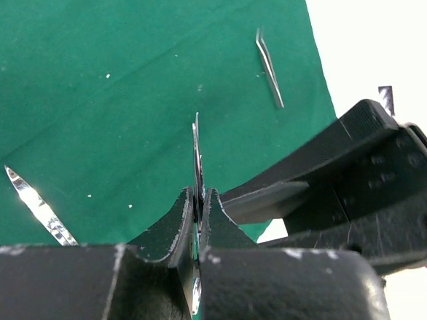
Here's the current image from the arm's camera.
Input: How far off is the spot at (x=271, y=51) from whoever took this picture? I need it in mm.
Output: The camera is 405mm from the spot at (x=271, y=51).
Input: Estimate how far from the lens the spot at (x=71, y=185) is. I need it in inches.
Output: 9.5in, roughly.
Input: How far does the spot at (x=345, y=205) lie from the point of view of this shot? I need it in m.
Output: The camera is 0.163m from the spot at (x=345, y=205).
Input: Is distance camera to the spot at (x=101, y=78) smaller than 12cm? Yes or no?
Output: No
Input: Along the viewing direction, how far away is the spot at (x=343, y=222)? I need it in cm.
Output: The spot at (x=343, y=222) sits about 16.4cm away.
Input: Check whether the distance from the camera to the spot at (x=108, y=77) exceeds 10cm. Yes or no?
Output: Yes
